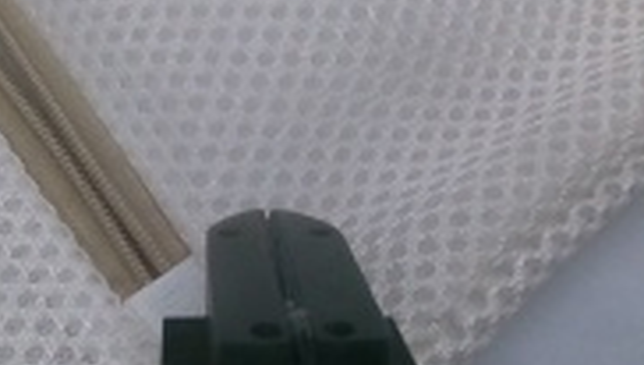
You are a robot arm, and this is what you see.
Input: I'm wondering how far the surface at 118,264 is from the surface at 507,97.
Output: 6.0cm
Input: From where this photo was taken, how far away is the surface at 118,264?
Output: 9.3cm
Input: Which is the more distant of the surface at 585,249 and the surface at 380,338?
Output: The surface at 585,249
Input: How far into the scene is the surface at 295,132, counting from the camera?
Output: 10.7cm
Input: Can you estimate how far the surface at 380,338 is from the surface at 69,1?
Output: 7.9cm
